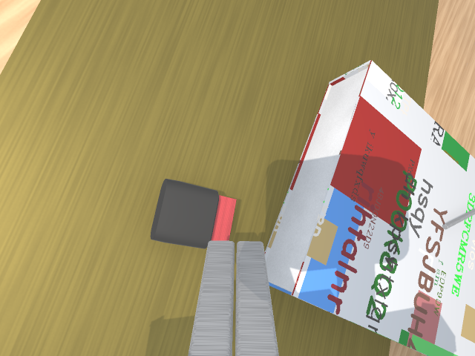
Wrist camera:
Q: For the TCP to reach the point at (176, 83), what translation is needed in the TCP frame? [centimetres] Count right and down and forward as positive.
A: -2.9, -5.9, +5.2
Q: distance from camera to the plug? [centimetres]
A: 12.5
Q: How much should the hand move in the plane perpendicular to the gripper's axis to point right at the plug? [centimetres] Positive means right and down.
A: -1.9, -0.7
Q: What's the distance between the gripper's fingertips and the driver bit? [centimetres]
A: 14.7
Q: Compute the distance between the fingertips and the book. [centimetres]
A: 8.3
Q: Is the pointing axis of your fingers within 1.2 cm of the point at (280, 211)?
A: No.
